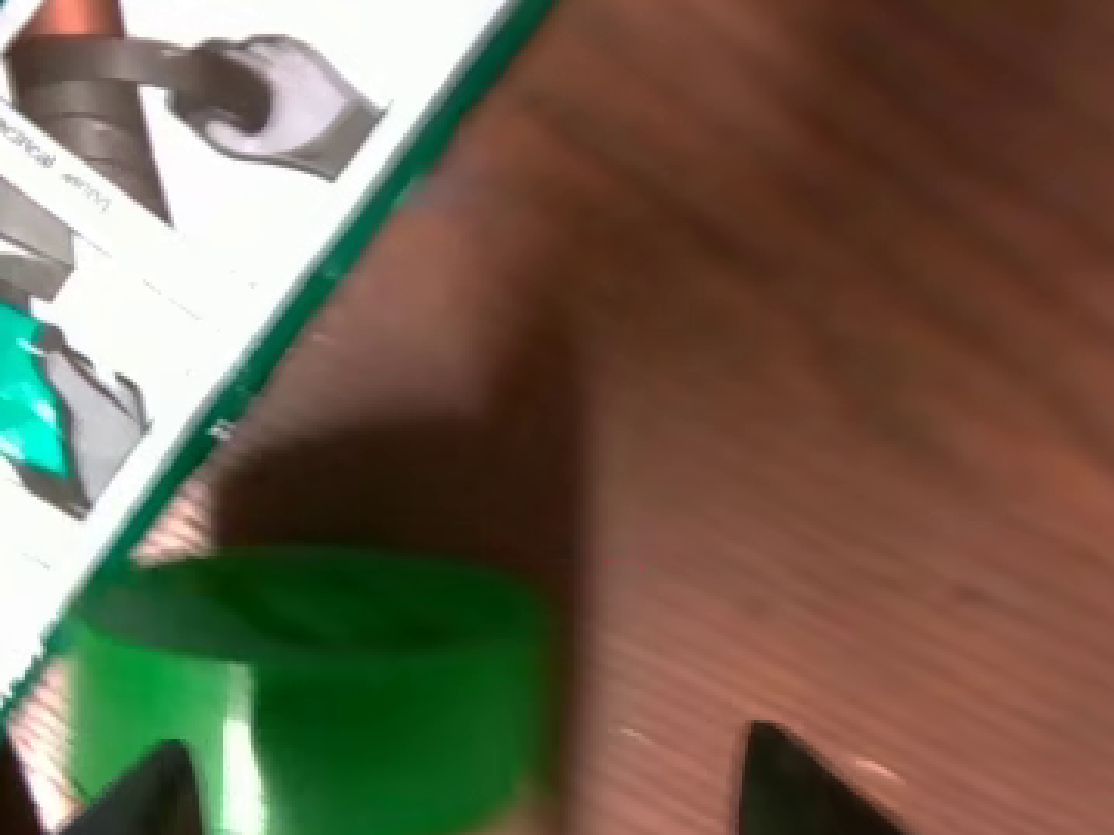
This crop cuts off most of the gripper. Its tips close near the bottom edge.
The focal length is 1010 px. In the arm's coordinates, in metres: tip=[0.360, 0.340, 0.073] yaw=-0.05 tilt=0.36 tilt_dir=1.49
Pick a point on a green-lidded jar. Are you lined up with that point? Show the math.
Green-lidded jar: pixel (305, 703)
Spot straight below the gripper: (445, 621)
Offset right in the picture ≈ -0.016 m
Offset up in the picture ≈ 0.003 m
Picture right, in the arm's axes = (cos(yaw), sin(yaw)) = (cos(-0.05), sin(-0.05)) = (0.999, -0.050)
Picture up, in the arm's axes = (-sin(yaw), cos(yaw)) = (0.050, 0.999)
Move = offset right × picture right + offset up × picture up = -0.016 × (0.999, -0.050) + 0.003 × (0.050, 0.999) = (-0.016, 0.004) m
Goal = tip + move = (0.360, 0.340) + (-0.016, 0.004) = (0.344, 0.344) m
Length of the move = √((-0.016)² + 0.004²) = 0.016 m
Lined up (within 0.02 m)? 0.016 < 0.02, so yes
